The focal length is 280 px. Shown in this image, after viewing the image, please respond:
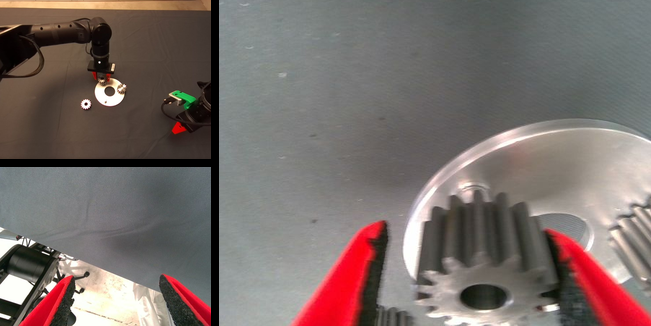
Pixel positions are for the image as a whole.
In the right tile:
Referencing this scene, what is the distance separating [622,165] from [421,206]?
0.275ft

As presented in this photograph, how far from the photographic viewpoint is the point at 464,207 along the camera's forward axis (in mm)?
92

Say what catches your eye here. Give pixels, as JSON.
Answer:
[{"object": "pin", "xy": [475, 185]}]

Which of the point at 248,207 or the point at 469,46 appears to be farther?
the point at 248,207

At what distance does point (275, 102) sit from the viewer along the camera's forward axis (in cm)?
10.0

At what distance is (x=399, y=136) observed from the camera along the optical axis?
0.11m

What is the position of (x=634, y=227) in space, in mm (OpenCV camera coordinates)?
(92, 30, 126)

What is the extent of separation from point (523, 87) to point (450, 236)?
0.196 ft

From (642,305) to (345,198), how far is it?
220mm

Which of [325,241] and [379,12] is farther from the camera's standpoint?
[325,241]

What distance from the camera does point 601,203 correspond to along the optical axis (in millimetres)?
123

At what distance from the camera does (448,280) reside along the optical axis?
0.251 feet

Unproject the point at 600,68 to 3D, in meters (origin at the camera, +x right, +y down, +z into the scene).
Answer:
(0.059, -0.034, 0.099)

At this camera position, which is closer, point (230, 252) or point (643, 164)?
point (643, 164)

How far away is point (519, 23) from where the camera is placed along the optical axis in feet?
0.29

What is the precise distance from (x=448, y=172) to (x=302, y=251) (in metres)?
0.09

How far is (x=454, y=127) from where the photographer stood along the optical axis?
0.11 metres

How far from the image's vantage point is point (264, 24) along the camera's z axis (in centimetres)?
8.6
